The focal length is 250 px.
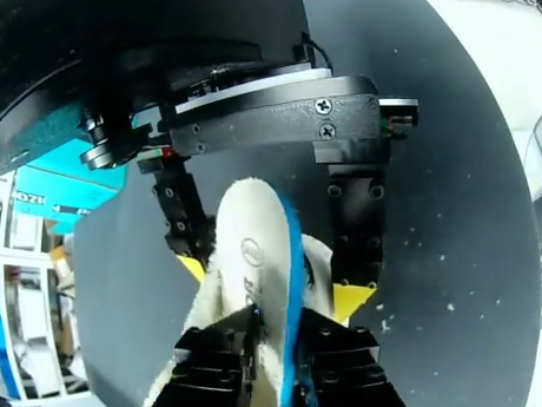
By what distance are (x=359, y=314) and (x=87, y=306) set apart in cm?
44.8

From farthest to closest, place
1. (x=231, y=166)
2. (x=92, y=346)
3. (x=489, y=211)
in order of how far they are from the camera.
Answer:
(x=92, y=346), (x=231, y=166), (x=489, y=211)

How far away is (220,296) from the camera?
0.439ft

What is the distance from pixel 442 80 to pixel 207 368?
8.11 inches

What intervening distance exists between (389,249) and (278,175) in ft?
0.29

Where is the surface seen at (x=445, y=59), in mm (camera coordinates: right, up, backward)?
(126, 109, -126)

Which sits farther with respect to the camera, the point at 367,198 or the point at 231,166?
the point at 231,166

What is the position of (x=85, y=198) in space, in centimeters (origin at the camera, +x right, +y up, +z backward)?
(-27.7, 1.3, -29.7)

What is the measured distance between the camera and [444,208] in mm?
116

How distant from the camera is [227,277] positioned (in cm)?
13.2

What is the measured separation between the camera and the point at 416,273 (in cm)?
11.7

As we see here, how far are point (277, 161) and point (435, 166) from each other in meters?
0.11

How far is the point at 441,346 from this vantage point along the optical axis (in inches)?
3.86

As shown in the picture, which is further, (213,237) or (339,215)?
(213,237)

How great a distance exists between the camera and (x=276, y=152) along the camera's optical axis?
0.591 feet

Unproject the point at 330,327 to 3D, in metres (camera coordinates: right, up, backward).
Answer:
(0.024, -0.049, -0.089)

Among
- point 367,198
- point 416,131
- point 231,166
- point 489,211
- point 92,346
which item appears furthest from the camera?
point 92,346

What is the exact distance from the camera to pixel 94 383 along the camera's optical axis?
0.30 m

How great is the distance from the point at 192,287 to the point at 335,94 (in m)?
0.19

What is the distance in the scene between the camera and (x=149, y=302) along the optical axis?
0.23 m

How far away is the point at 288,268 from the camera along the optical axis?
101mm

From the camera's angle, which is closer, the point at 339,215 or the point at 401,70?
the point at 339,215

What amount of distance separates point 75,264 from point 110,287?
0.671 feet
